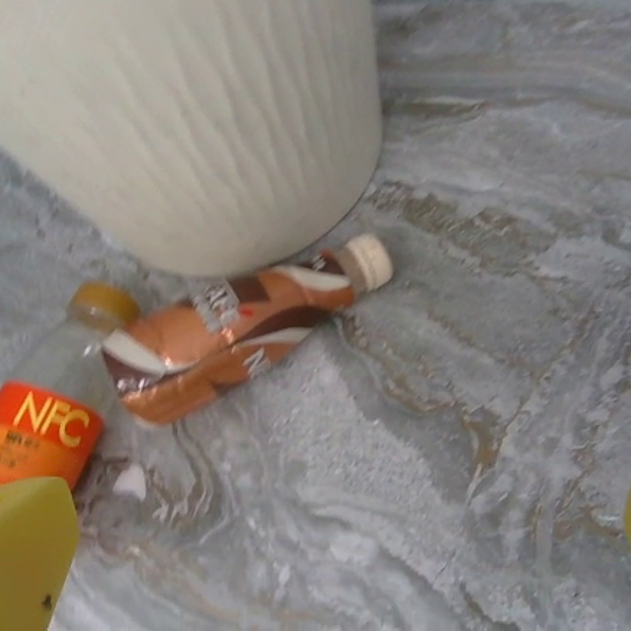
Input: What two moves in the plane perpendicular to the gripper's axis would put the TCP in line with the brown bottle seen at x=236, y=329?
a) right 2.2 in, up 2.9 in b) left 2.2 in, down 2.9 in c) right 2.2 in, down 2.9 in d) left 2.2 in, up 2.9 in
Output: b
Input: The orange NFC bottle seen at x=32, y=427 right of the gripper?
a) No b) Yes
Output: a
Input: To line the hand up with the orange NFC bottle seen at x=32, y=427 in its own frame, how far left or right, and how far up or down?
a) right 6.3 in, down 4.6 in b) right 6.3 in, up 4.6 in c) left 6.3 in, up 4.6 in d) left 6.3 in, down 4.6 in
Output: d
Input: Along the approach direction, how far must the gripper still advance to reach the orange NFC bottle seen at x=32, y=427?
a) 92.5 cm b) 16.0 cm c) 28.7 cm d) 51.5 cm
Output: b
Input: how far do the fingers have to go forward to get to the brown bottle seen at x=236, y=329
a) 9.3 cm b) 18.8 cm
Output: b
